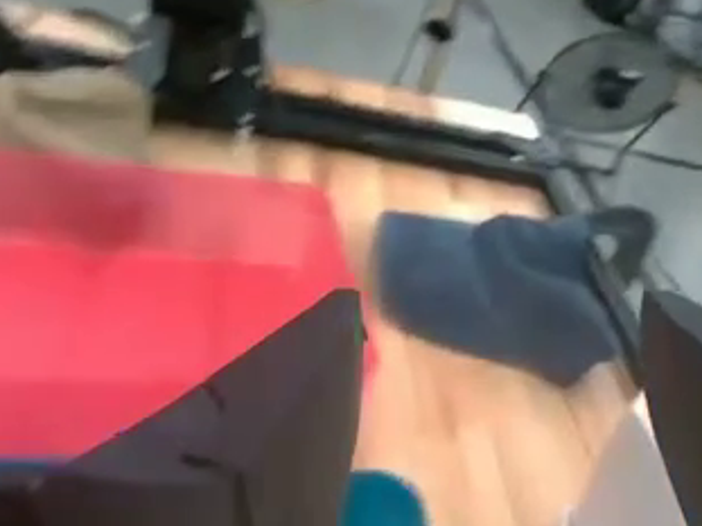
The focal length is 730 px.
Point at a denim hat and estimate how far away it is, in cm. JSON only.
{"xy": [486, 283], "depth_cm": 54.2}
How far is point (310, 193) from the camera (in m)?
0.53
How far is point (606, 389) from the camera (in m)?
0.54
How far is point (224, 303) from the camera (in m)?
0.50
